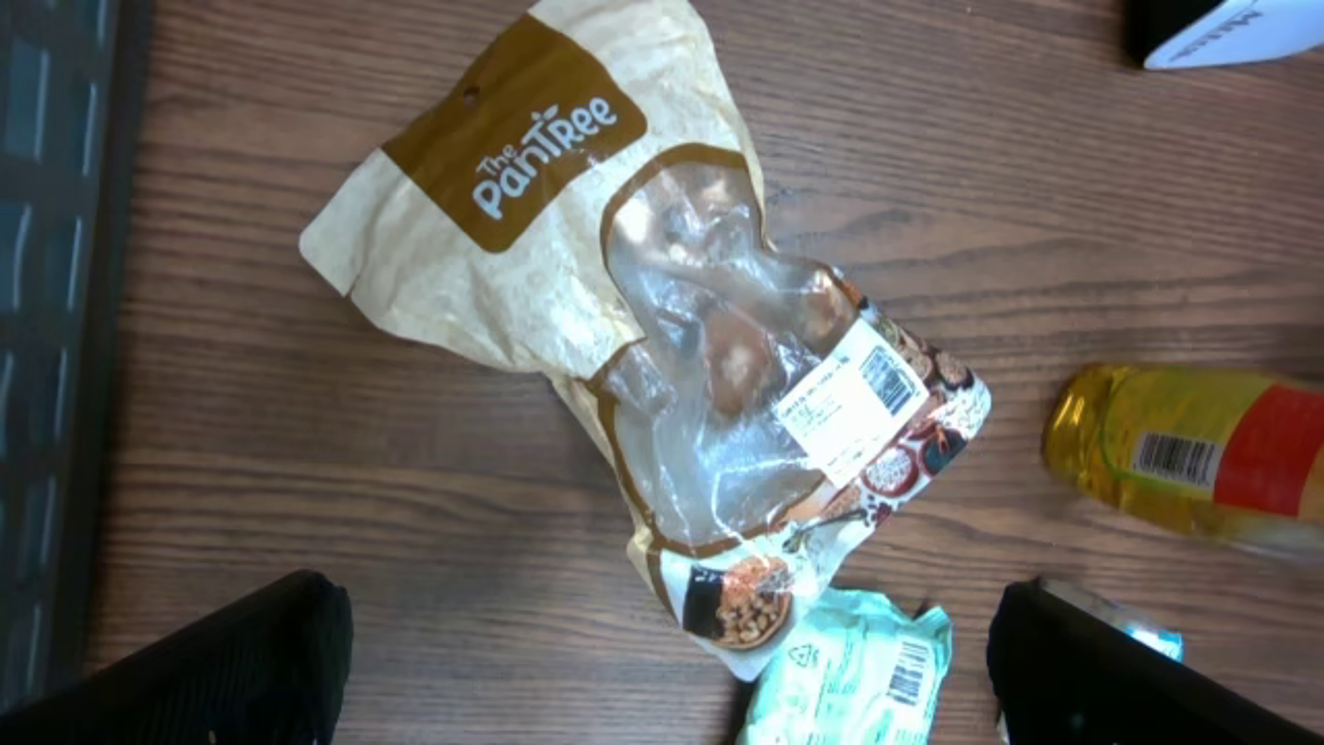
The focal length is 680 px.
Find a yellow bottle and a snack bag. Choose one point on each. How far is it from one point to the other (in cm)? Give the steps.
Yellow bottle: pixel (1188, 443), depth ≈ 22.9 cm
Snack bag: pixel (540, 239), depth ≈ 20.0 cm
Offset in the image plane ≈ 22.6 cm
Depth offset = 22.9 − 20.0 = 2.9 cm
Distance = √(offset in the image plane² + depth offset²) = √(22.6² + 2.9²) = 22.8 cm
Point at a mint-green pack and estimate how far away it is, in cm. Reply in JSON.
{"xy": [857, 671], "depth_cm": 25.9}
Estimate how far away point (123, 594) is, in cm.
23.3
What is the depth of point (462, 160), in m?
0.207
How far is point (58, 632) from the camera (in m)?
0.200
